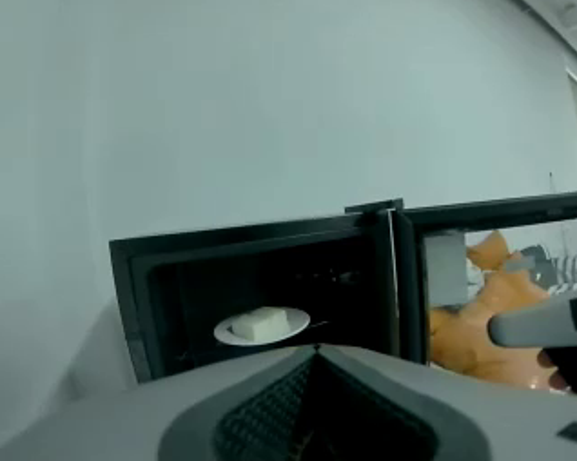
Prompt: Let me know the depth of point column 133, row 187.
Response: 728 mm

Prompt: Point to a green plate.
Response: not in the image

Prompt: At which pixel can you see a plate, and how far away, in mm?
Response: column 298, row 322, 434 mm

